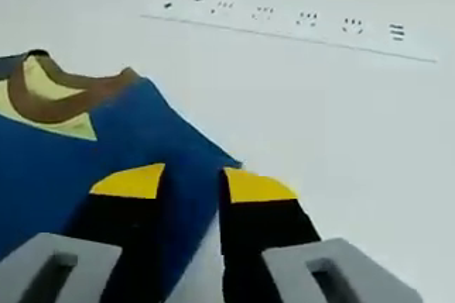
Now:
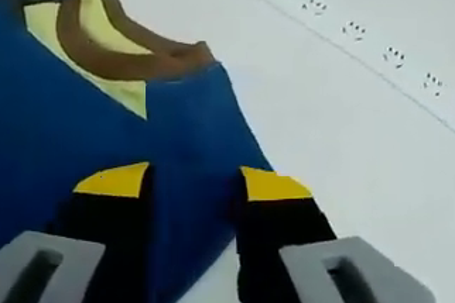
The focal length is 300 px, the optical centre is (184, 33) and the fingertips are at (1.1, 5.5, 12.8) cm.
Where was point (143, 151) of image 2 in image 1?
[96, 164]
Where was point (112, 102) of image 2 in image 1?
[65, 138]
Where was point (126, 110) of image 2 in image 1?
[78, 140]
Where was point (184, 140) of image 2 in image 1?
[127, 142]
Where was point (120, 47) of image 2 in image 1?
[62, 94]
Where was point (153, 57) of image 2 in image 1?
[89, 92]
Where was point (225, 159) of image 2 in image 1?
[163, 145]
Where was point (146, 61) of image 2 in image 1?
[84, 97]
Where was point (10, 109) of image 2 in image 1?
out of view
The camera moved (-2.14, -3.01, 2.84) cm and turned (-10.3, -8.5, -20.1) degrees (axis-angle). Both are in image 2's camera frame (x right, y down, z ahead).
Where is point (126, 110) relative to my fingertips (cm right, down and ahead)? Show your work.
Match in image 1: (78, 140)
Lens distortion: significant, but it mostly cancels in the depth
Without the rotation = (78, 140) rotated by (10.3, 8.5, 20.1) degrees = (109, 48)
Shift in y = 48 - 110 = -62 px
Pixels from centre = 48 - 33 = 15 px
Depth = (focal length × move down - pixels from centre × move ahead) / shift = (300 × (-3.01) - 15 × 2.84) / (-62) = (-903 - 42.6) / (-62) = -945.6 / (-62) = 15.3 cm
Right of the camera ≈ -3.1 cm
Down from the camera ≈ 4.1 cm
From the fingertips = (right, down, depth) - fingertips = (-3.1, 4.1, 15.3) - (1.1, 5.5, 12.8) = (-4.2, -1.4, 2.5) cm
If I closed now, would that point be between the fingertips? no
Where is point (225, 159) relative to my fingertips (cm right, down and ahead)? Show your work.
Match in image 1: (163, 145)
Lens distortion: significant, but it mostly cancels in the depth
Without the rotation = (163, 145) rotated by (10.3, 8.5, 20.1) degrees = (181, 82)
Shift in y = 82 - 159 = -77 px
Pixels from centre = 82 - 33 = 49 px
Depth = (focal length × move down - pixels from centre × move ahead) / shift = (300 × (-3.01) - 49 × 2.84) / (-77) = (-903 - 139.16) / (-77) = -1042.16 / (-77) = 13.5 cm
Right of the camera ≈ 2.0 cm
Down from the camera ≈ 6.2 cm
From the fingertips = (right, down, depth) - fingertips = (2.0, 6.2, 13.5) - (1.1, 5.5, 12.8) = (0.9, 0.7, 0.7) cm
If I closed now, would that point be between the fingertips? maybe
